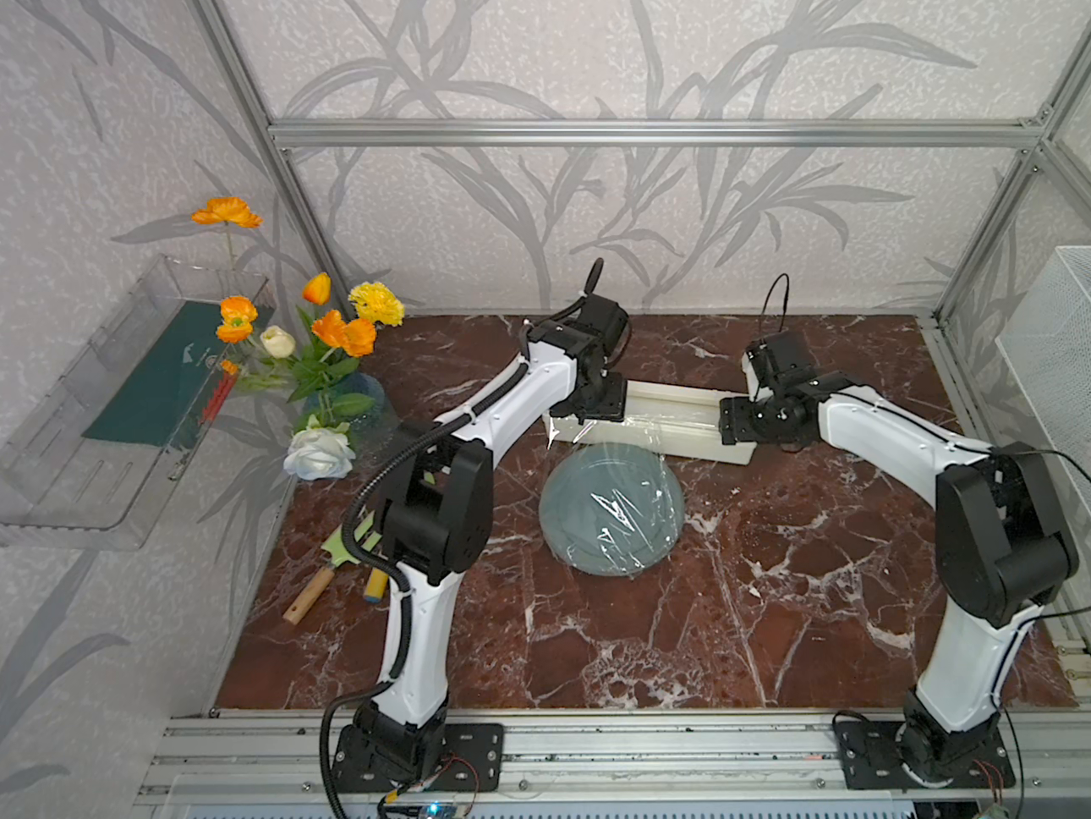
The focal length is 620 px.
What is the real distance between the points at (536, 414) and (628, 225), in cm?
56.1
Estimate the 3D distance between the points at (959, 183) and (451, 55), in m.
0.846
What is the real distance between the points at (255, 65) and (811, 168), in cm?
85.8
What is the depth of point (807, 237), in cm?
114.6
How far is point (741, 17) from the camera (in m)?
0.856
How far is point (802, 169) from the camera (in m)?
1.040
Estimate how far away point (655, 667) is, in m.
0.818
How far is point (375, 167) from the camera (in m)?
1.021
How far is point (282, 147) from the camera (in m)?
0.962
